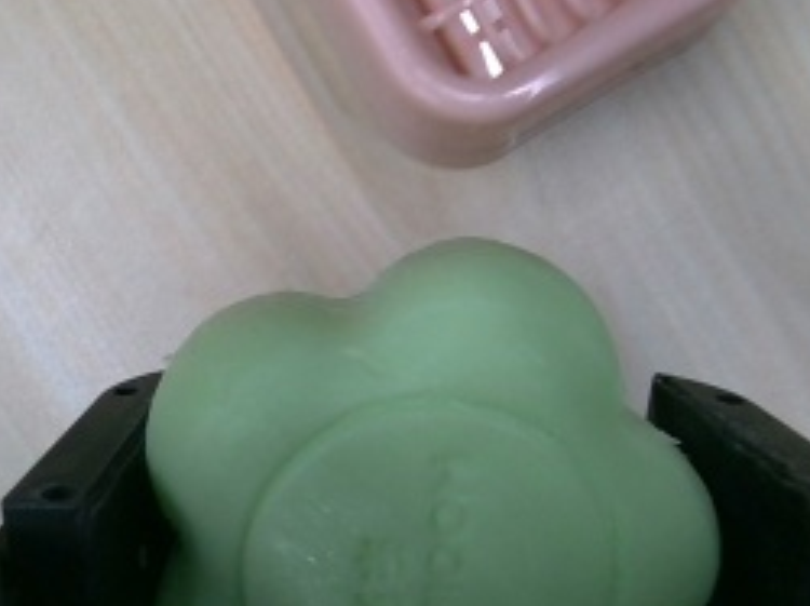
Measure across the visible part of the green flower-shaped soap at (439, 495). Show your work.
True size ≈ 5.6 cm
Edge pixels: (160, 495), (704, 495)
Size in the image = 704 - 160 = 544 px
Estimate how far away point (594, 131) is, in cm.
15.6
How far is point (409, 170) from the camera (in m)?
0.16
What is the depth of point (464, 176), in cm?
15.8
